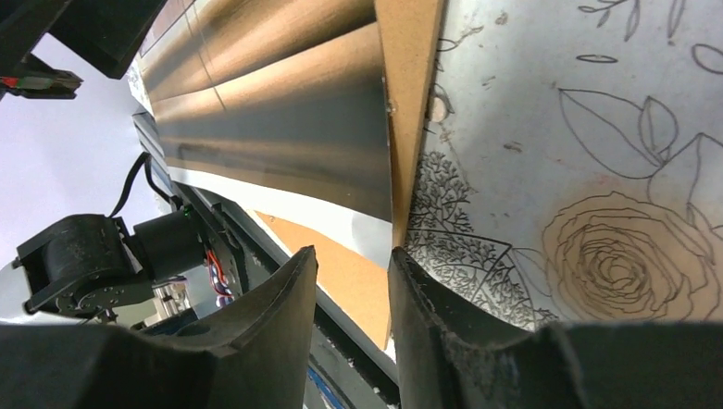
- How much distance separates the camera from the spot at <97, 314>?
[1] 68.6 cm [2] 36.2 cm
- 2
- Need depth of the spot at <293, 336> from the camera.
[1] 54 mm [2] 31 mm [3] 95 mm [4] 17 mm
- 3
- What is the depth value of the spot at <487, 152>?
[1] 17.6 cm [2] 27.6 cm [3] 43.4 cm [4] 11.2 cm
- 4
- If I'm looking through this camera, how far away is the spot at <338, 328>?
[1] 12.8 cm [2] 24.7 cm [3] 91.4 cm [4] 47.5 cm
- 2
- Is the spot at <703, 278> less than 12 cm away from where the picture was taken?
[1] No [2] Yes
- 2
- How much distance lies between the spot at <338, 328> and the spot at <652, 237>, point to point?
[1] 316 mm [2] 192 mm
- 2
